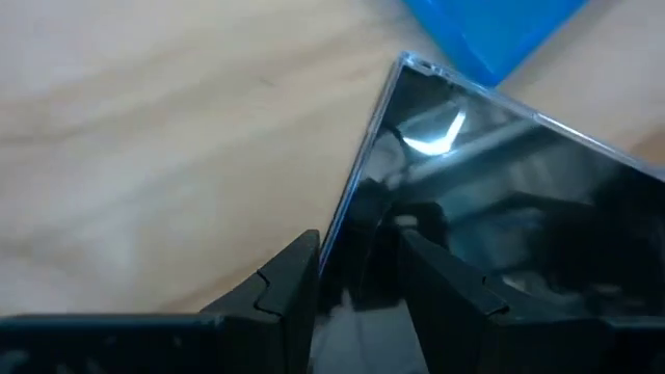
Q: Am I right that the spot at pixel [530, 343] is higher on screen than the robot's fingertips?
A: No
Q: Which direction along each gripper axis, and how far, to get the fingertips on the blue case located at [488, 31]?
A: Right 4.3 centimetres / up 6.8 centimetres / forward 3.2 centimetres
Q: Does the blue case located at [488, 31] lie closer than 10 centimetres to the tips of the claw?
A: Yes
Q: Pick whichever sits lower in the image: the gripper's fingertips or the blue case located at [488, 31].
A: The gripper's fingertips
